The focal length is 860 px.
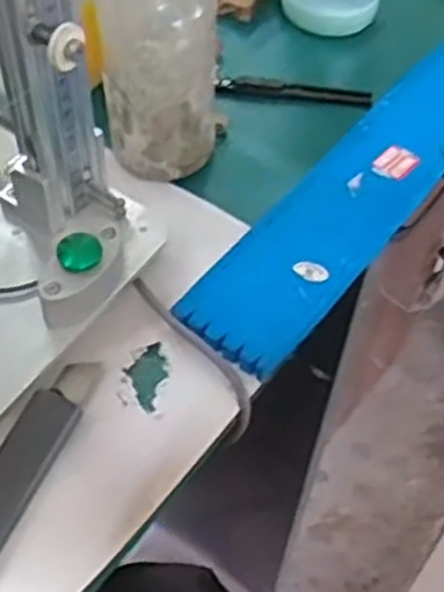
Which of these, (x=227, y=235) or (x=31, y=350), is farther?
(x=227, y=235)

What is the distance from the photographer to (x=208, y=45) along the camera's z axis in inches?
19.00

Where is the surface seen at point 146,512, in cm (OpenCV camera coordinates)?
(-3.7, 10.6, 41.0)

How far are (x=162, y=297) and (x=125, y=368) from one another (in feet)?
0.153

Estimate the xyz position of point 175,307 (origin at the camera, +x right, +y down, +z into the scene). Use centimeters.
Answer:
(-2.6, 0.7, 47.2)

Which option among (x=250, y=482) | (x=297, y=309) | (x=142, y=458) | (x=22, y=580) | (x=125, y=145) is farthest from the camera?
(x=250, y=482)

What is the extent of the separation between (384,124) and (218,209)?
4.71 inches

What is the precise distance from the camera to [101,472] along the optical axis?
418 mm

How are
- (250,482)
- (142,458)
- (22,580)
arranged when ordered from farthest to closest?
(250,482) > (142,458) > (22,580)

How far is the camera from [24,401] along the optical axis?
427mm

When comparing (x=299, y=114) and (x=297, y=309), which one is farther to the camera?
(x=299, y=114)

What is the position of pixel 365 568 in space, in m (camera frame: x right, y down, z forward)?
(0.193, 0.367, 1.134)

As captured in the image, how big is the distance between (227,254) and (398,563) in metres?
0.772

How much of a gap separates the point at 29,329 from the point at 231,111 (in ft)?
0.716

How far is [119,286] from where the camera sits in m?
0.469

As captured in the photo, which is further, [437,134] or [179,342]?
[437,134]

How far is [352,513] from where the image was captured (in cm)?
118.5

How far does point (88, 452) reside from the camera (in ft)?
1.391

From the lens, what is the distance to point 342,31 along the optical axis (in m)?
0.630

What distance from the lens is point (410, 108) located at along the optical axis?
0.561 meters

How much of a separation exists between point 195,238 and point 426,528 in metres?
0.787

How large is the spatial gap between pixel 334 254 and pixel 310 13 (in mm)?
222

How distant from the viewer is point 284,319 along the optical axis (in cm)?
47.0
